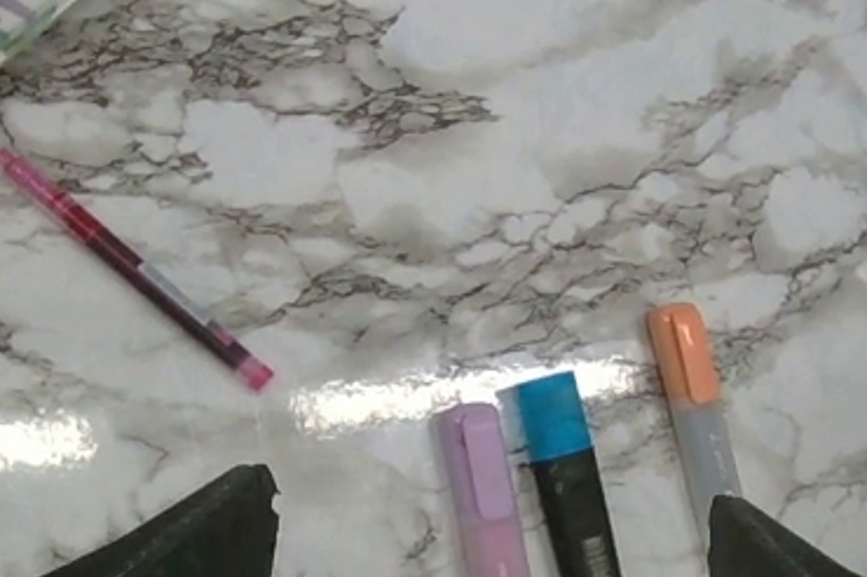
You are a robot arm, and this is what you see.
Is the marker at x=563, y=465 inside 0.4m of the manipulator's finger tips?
Yes.
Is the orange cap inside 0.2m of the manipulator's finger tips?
No.
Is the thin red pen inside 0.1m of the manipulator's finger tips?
No.
